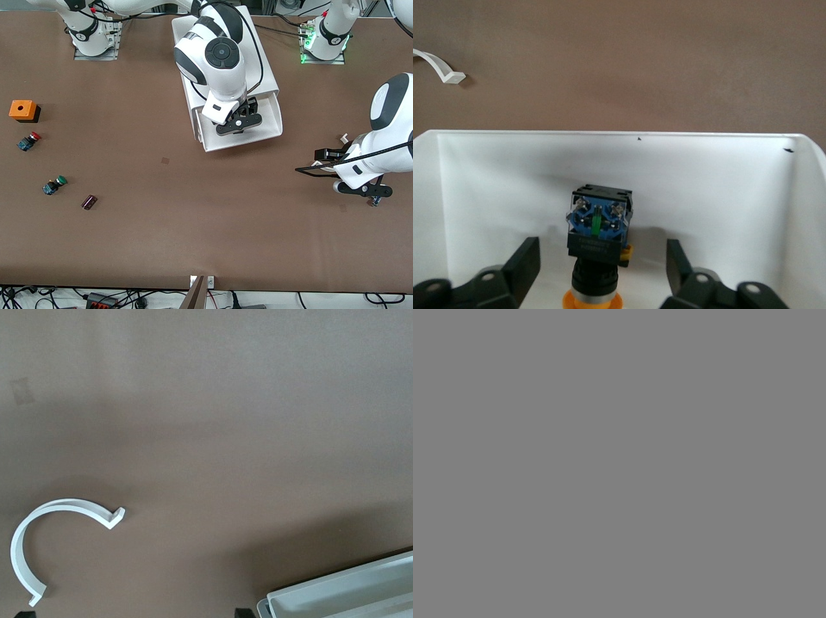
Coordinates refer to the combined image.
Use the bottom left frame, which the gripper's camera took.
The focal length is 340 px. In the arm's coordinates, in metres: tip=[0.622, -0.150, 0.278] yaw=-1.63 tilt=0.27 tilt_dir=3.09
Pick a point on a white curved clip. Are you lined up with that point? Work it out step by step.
White curved clip: pixel (19, 547)
Going straight down, the gripper lands at: (149, 460)
Gap right in the image ~ -0.183 m
Gap up in the image ~ -0.118 m
Image right, in the arm's axes = (cos(yaw), sin(yaw)) = (cos(-1.63), sin(-1.63)) = (-0.059, -0.998)
Image up, in the arm's axes = (-sin(yaw), cos(yaw)) = (0.998, -0.059)
Move = gap right * image right + gap up * image up = -0.183 * (-0.059, -0.998) + (-0.118) * (0.998, -0.059) = (-0.107, 0.190) m
Target = tip + move = (0.622, -0.150) + (-0.107, 0.190) = (0.515, 0.040) m
Length of the move = sqrt((-0.107)**2 + 0.190**2) = 0.218 m
Lined up (within 0.02 m)? 0.218 >= 0.02, so no
